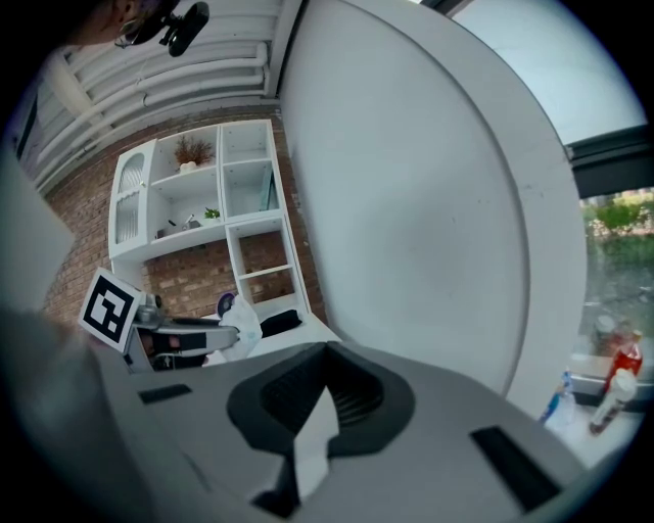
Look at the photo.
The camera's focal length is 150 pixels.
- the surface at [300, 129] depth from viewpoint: 76.2cm.
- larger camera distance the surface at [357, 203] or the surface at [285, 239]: The surface at [285, 239].
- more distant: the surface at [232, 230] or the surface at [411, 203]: The surface at [232, 230].
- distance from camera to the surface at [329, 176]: 61.9cm.
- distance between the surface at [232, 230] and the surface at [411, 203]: 73.8cm.
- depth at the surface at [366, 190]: 44.9cm.
